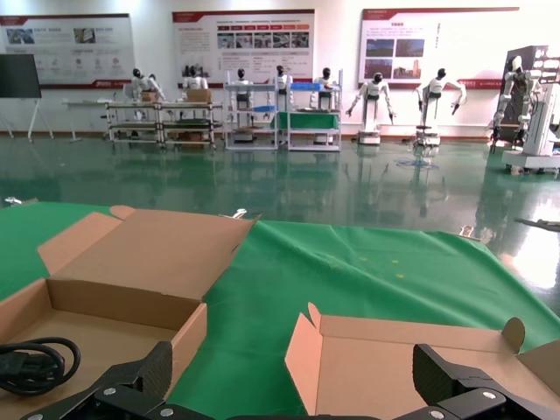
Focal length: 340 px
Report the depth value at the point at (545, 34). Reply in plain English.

The point at (545, 34) sits 4878 mm from the camera.

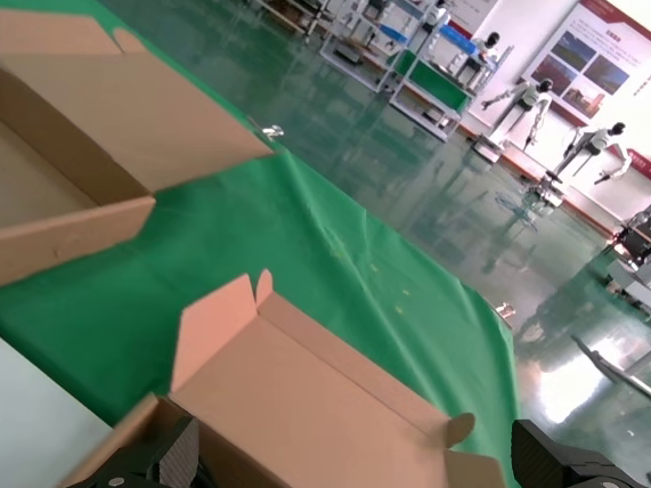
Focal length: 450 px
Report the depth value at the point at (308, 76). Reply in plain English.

The point at (308, 76) sits 4125 mm from the camera.

